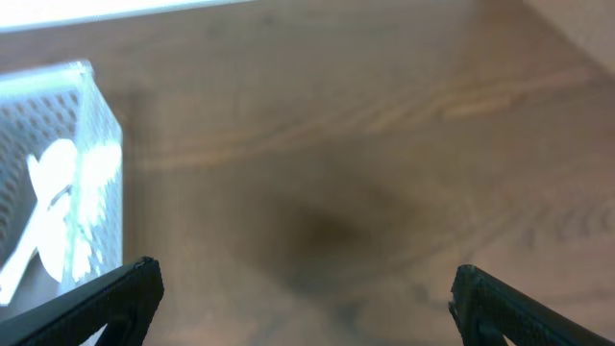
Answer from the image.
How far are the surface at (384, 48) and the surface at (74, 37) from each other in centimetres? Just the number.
47.8

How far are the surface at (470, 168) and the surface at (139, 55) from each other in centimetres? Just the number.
47.2

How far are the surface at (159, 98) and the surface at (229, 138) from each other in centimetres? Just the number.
12.0

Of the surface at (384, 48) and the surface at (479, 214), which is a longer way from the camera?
surface at (384, 48)

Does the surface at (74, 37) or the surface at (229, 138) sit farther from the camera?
surface at (74, 37)

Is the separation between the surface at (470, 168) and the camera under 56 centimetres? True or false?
True

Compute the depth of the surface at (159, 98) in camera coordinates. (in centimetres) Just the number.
40.6

